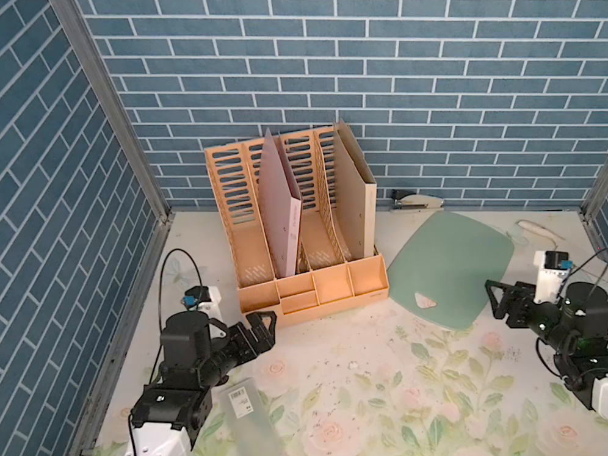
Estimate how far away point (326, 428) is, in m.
0.859
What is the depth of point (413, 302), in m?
1.047
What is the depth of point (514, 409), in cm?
89.7
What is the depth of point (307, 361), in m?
0.953
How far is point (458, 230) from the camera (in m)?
1.202
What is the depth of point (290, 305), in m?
0.976
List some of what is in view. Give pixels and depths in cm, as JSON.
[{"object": "pink folder", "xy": [282, 229], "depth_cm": 92.2}, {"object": "black white stapler", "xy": [422, 202], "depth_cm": 123.7}, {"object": "beige folder", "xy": [356, 210], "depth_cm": 97.4}]
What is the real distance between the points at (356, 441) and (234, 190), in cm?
61.7
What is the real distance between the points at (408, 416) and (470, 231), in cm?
53.7
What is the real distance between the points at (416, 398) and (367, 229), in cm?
35.9
